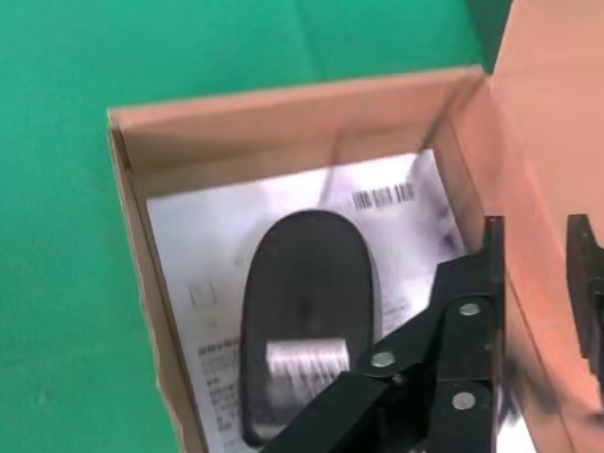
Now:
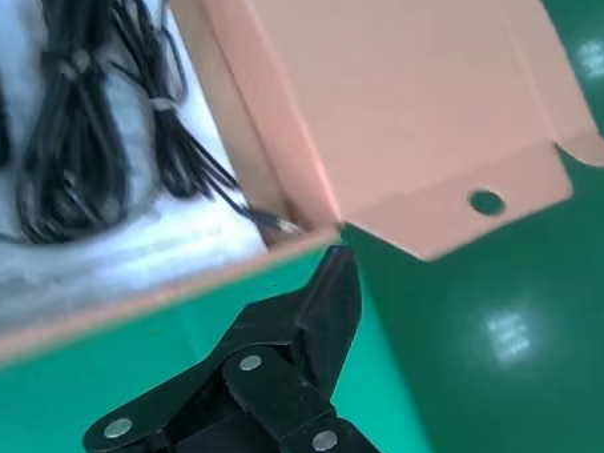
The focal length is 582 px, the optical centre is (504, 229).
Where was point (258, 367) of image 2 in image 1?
on the gripper
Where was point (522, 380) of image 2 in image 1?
out of view
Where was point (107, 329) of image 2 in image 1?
out of view
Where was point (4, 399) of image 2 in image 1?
out of view
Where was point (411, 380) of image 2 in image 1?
out of view
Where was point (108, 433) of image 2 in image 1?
on the gripper
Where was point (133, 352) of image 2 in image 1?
out of view
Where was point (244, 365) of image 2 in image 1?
on the gripper
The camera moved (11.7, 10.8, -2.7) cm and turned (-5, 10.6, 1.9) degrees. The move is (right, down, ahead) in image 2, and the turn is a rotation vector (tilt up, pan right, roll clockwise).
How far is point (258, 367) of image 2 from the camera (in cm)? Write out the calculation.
Match in image 1: it moves with the camera, so can't triangulate
Depth by eye ≈ 10.0 cm
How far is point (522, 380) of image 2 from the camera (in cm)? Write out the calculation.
Match in image 1: out of view, so can't triangulate
Depth by eye ≈ 45.1 cm
